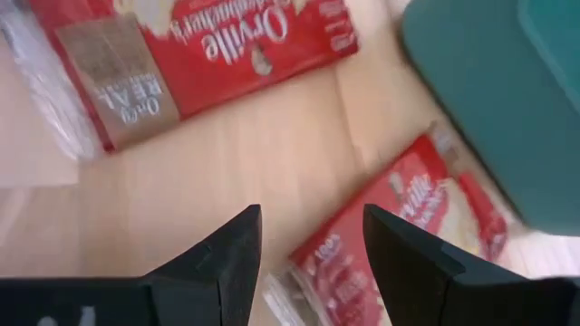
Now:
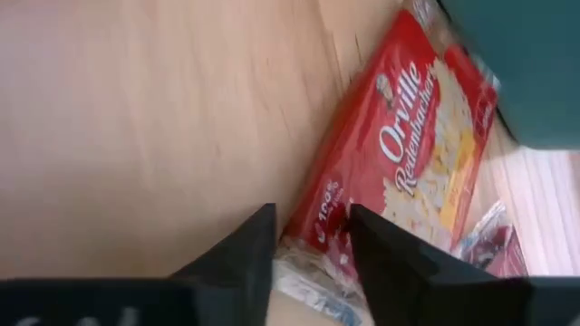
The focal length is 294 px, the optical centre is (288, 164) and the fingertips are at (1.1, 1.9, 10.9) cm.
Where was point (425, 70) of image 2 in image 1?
[437, 183]
